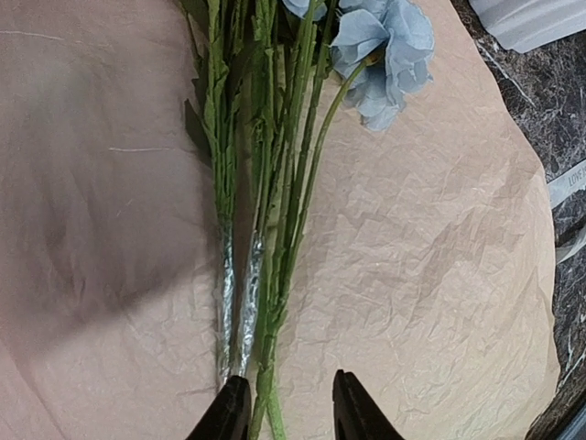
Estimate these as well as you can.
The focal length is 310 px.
Q1. what is distance of the surface at x=44, y=140 to the camera
Round it. Answer in a sentence.
A1. The camera depth at the surface at x=44, y=140 is 4 in.

Q2. How far is the surface at x=482, y=132 from me, looking through this camera? Round it. Answer in a sentence.
A2. In this image, the depth of the surface at x=482, y=132 is roughly 7 in.

Q3. distance from camera to the surface at x=408, y=278? Round it. Answer in a sentence.
A3. The camera's distance to the surface at x=408, y=278 comes out to 7 in.

Q4. Report the depth difference of the surface at x=479, y=68 with respect to the surface at x=141, y=315. Round it. Answer in a sentence.
A4. The surface at x=479, y=68 sits deeper in the scene than the surface at x=141, y=315, by 2 in.

Q5. From where this photo was taken, how far away is the surface at x=173, y=370? Round it. Answer in a sentence.
A5. Seen from the camera, the surface at x=173, y=370 lies at a depth of 6 in.

Q6. What's the length of the vector from the surface at x=44, y=140 to the surface at x=173, y=370? Round it. Answer in a sentence.
A6. As the crow flies, the surface at x=44, y=140 to the surface at x=173, y=370 is 5 in.

